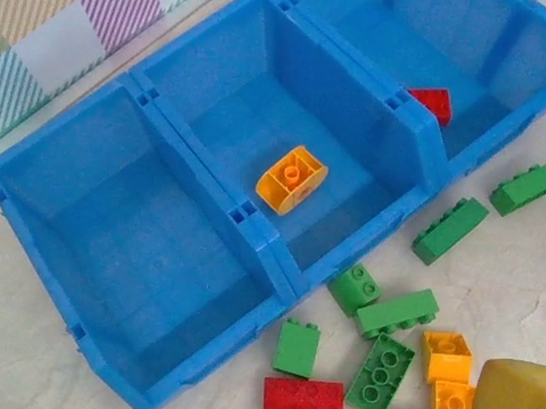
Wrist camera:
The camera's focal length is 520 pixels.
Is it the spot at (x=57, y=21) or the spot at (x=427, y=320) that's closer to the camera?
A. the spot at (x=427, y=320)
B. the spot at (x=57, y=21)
A
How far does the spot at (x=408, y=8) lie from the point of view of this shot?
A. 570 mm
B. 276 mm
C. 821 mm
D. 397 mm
A
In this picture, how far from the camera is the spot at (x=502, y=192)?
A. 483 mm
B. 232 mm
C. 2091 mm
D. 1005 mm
A
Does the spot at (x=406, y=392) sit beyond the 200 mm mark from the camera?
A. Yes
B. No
A
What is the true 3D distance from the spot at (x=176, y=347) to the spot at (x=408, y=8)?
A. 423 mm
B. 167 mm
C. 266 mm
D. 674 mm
A
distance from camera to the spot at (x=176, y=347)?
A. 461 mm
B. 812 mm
A
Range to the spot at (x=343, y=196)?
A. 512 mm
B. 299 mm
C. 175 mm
A
